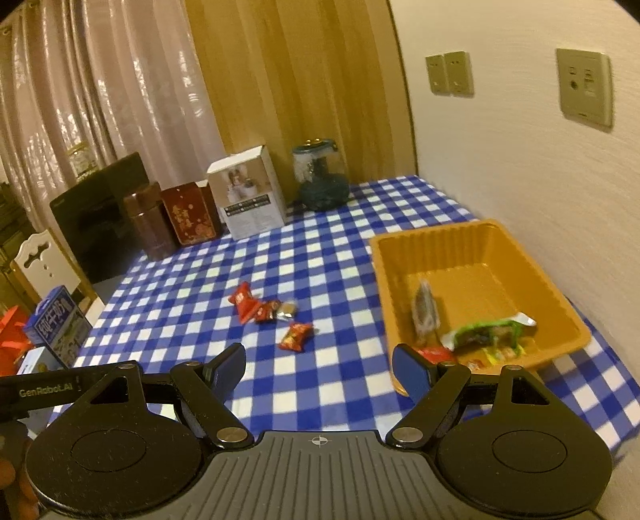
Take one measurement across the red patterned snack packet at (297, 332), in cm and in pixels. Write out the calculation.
Real span: about 3.9 cm
Edges: (289, 349), (302, 323)
Span in pixels = sqrt((302 - 289)^2 + (349 - 323)^2) = 29 px
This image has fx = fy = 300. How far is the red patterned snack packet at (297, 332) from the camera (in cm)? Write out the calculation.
Distance from the camera = focal length * real span / span in pixels = 300 * 3.9 / 29 = 40.3 cm
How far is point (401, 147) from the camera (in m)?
0.754
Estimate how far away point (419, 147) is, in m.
0.733
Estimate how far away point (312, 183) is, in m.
0.666
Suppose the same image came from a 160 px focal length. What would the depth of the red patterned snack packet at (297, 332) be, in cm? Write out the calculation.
Distance from the camera = focal length * real span / span in pixels = 160 * 3.9 / 29 = 21.5 cm
